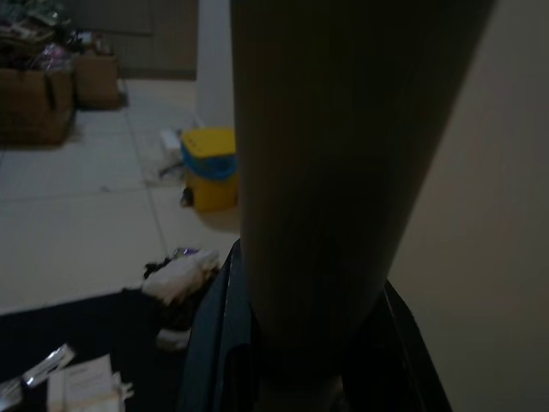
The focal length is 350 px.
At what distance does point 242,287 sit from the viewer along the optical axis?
0.234ft

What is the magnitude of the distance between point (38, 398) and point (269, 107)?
889 millimetres

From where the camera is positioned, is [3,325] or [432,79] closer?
[432,79]

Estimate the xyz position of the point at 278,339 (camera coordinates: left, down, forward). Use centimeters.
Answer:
(0.0, 2.6, 6.7)

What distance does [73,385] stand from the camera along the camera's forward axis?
2.305ft

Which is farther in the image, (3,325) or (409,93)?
(3,325)

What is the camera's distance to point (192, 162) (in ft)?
3.73

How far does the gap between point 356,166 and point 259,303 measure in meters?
0.03

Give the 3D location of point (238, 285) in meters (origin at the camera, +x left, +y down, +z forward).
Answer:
(0.008, 0.017, 0.072)

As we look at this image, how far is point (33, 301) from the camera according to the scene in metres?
0.86

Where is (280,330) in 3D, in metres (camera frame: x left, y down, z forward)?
(-0.001, 0.024, 0.066)

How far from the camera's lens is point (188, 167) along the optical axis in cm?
118.7

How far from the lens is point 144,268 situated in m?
0.99

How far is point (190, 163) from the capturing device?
1.15 metres

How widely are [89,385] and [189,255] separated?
348mm

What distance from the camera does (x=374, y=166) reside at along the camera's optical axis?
53mm

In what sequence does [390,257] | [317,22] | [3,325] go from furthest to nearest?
[3,325] > [390,257] > [317,22]

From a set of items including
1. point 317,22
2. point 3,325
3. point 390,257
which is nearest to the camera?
point 317,22

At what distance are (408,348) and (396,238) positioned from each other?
0.02m

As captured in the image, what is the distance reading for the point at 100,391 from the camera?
70.1 cm

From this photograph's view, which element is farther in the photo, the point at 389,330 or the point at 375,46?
the point at 389,330

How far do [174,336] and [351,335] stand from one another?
83.3 centimetres
